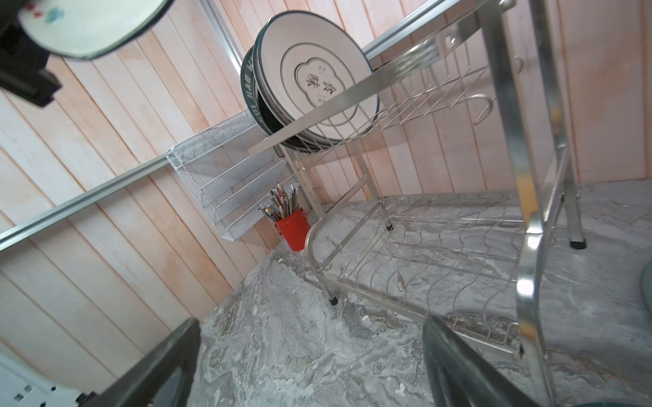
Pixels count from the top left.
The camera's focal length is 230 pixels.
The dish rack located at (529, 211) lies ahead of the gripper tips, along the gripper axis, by 109 mm.
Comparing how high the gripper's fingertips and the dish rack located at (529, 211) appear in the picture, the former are lower.
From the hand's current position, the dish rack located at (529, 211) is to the right.
